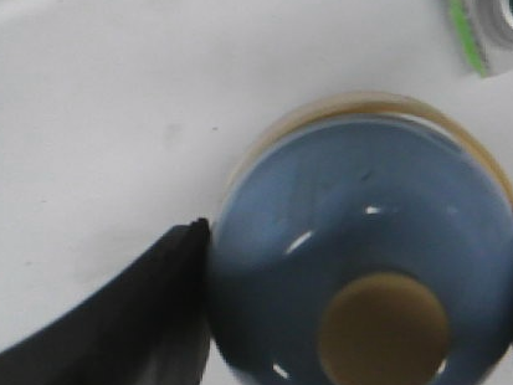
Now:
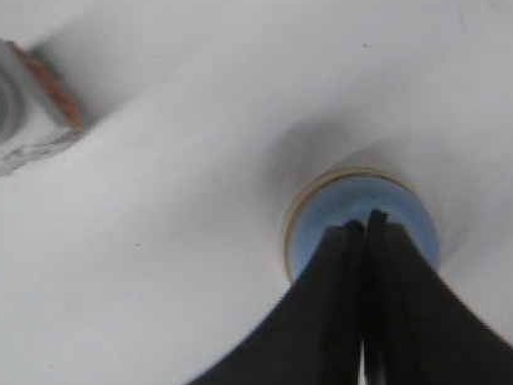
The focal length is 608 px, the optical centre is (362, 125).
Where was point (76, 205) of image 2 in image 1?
[484, 120]
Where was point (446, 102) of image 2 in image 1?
out of view
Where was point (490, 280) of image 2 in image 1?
out of view
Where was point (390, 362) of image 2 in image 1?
on the gripper
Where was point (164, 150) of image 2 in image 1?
out of view
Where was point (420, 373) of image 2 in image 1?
on the gripper
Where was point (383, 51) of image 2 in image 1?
out of view
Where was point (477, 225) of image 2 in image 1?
out of view
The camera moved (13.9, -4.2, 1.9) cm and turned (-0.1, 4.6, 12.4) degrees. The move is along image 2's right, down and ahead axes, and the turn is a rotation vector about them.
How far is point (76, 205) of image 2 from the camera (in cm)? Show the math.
In image 1: (484, 120)
Lens distortion: small
With the camera's turn undone = (484, 120) rotated by (0.1, -4.6, -12.4) degrees = (430, 98)
Parallax in x = 430 - 76 = 354 px
Pixels from centre = 430 - 362 = 68 px
Depth = (focal length * move right - pixels from centre * move ahead) / parallax = (608 * 13.9 - 68 * 1.9) / 354 = (8451.2 - 129.2) / 354 = 8322 / 354 = 23.5 cm
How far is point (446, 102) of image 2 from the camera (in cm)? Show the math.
In image 1: out of view, so can't triangulate
Depth: about 25.7 cm
